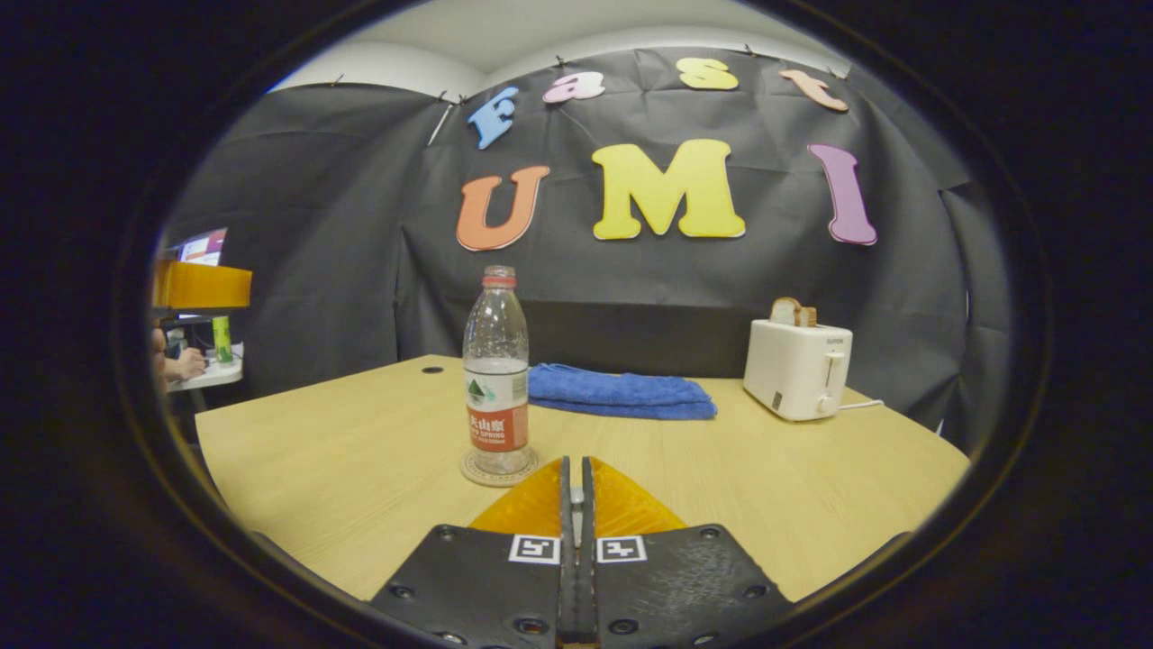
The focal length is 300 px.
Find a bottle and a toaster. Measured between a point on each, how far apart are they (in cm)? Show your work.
Bottle: pixel (494, 330), depth ≈ 24.2 cm
Toaster: pixel (798, 354), depth ≈ 36.7 cm
Offset across the image ≈ 41.9 cm
Depth offset = 36.7 − 24.2 = 12.5 cm
Total distance = √(offset across the image² + depth offset²) = √(41.9² + 12.5²) = 43.7 cm
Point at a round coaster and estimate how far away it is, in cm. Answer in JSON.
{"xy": [486, 479], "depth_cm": 26.5}
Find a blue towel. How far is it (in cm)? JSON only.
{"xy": [566, 388], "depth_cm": 55.7}
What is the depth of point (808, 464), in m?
0.252
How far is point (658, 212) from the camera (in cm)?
62.8
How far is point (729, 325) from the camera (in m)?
0.631
